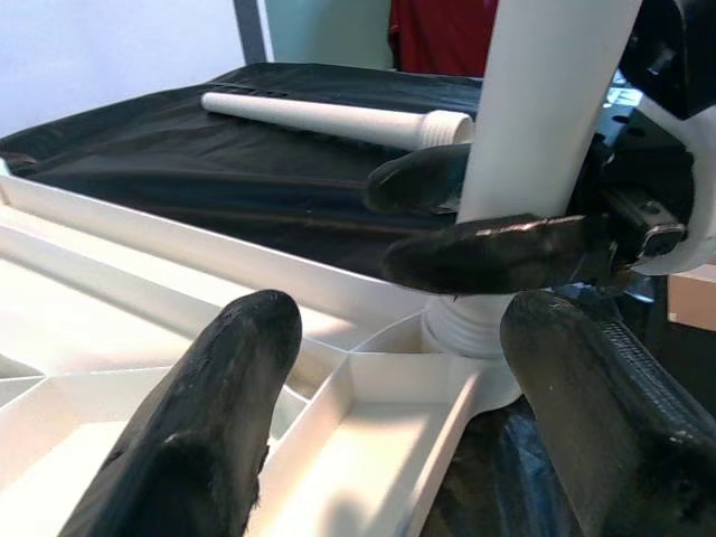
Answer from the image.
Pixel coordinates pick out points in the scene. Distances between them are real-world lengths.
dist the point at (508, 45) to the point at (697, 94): 2.0 in.
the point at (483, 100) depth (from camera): 4.9 in.
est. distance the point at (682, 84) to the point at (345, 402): 6.1 in.
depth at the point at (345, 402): 7.5 in.
